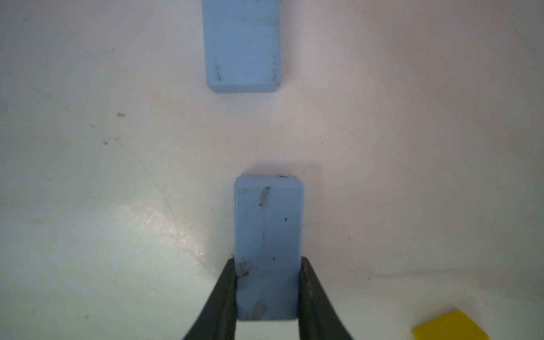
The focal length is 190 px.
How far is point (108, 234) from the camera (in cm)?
9.1
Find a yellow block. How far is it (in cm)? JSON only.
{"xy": [454, 326], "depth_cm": 10.5}
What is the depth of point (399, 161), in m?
0.10
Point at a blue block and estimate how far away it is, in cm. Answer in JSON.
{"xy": [240, 23], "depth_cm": 7.0}
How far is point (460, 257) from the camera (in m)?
0.11
